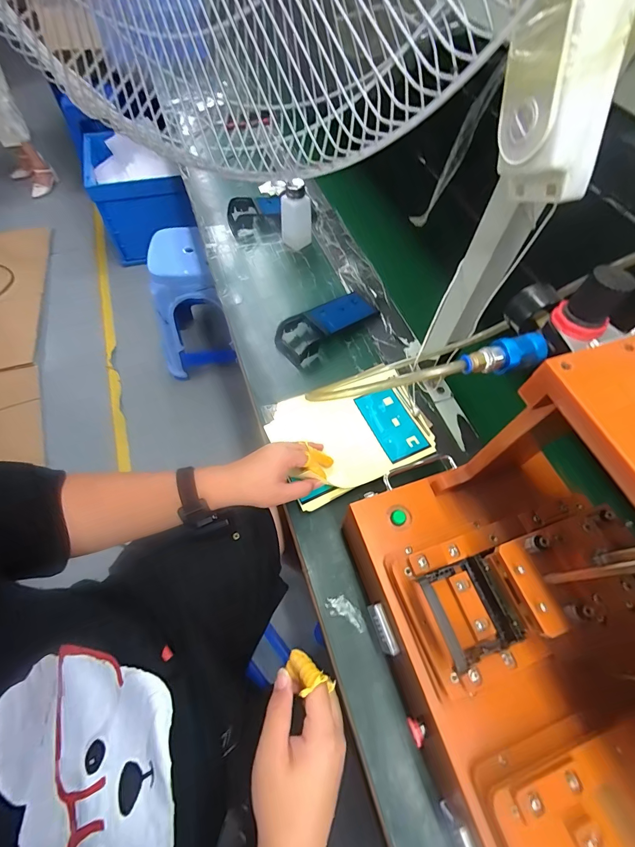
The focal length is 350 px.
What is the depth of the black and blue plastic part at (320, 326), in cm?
68.3
